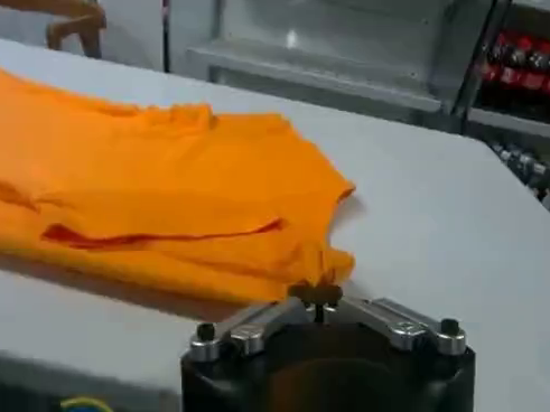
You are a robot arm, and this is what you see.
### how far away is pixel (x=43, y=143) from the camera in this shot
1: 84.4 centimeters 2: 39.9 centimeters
2: 39.9 centimeters

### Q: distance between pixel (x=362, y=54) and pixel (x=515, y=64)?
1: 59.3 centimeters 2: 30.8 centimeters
1: 59.3 centimeters

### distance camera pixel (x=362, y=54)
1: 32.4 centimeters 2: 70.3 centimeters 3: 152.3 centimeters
3: 152.3 centimeters

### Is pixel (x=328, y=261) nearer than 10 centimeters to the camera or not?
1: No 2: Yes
1: No

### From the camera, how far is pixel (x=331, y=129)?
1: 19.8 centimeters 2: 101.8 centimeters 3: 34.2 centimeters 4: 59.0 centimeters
4: 59.0 centimeters

